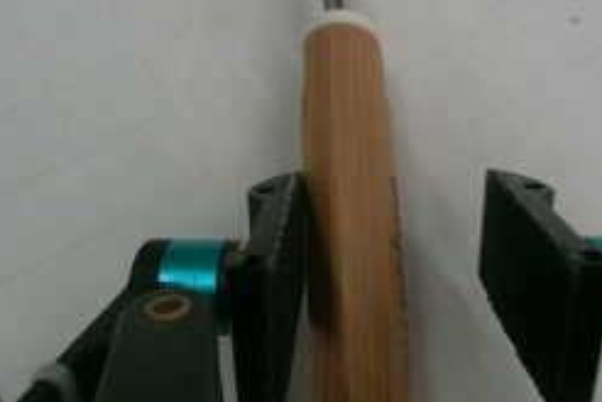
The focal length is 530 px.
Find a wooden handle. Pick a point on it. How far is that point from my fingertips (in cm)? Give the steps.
Where the fingertips would meet: at (381, 226), depth ≈ 11.2 cm
Wooden handle: at (356, 280), depth ≈ 7.8 cm
Forward = object depth − fingertip depth = 7.8 − 11.2 = -3.4 cm
Right of the fingertips ≈ -0.6 cm
Down from the fingertips ≈ 0.6 cm
Straight-line distance = √(forward² + right² + down²) = √((-3.4)² + (-0.6)² + 0.6²) = 3.5 cm
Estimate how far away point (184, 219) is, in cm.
11.6
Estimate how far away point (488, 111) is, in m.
0.125
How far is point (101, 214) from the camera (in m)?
0.117
